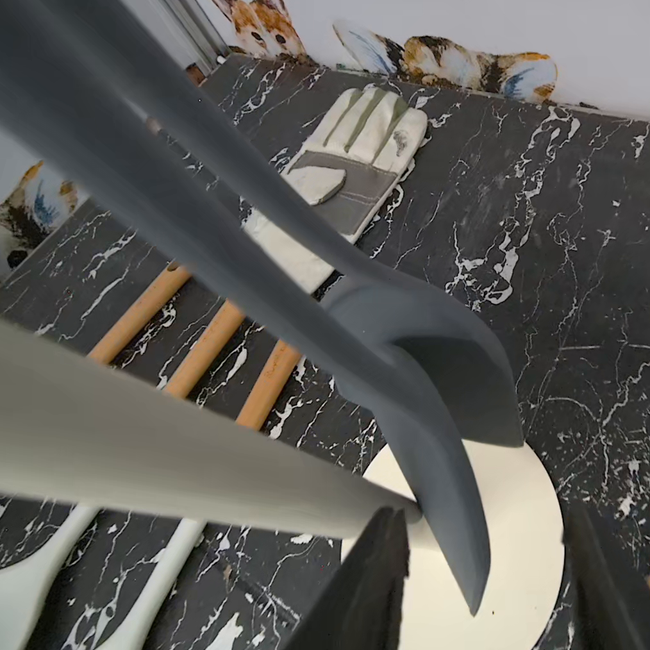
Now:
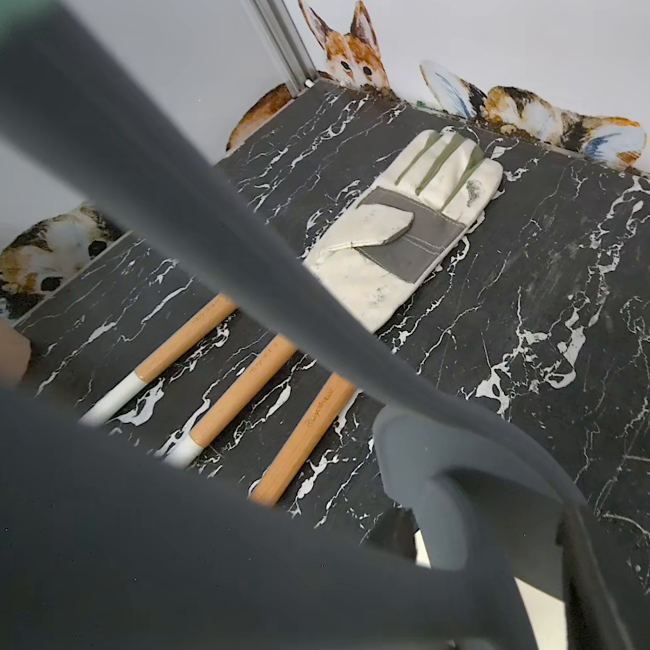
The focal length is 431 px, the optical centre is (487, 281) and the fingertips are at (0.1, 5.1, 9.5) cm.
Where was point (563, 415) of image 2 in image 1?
[504, 325]
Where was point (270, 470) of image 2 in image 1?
[238, 423]
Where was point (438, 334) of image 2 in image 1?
[383, 277]
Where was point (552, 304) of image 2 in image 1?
[485, 232]
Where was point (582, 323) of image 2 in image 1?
[514, 244]
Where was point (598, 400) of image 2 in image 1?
[533, 307]
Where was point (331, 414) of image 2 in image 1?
[289, 364]
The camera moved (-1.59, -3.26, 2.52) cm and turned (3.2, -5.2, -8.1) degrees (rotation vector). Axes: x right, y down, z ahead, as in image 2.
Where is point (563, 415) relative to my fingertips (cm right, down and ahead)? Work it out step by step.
In image 1: (504, 325)
Lens distortion: small, but non-square pixels can throw off triangulation
Depth ≈ 29.3 cm
Right of the camera ≈ 5.2 cm
Down from the camera ≈ 8.5 cm
Offset = (right, down, depth) - fingertips = (5.2, 8.5, 29.3) - (0.1, 5.1, 9.5) = (5.1, 3.4, 19.8) cm
Between the fingers? no
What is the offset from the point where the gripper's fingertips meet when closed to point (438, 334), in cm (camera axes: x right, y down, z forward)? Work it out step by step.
In image 1: (383, 277)
Lens distortion: small, but non-square pixels can throw off triangulation
Depth ≈ 34.8 cm
Right of the camera ≈ -3.9 cm
Down from the camera ≈ 4.0 cm
Offset = (right, down, depth) - fingertips = (-3.9, 4.0, 34.8) - (0.1, 5.1, 9.5) = (-4.0, -1.1, 25.3) cm
Between the fingers? no
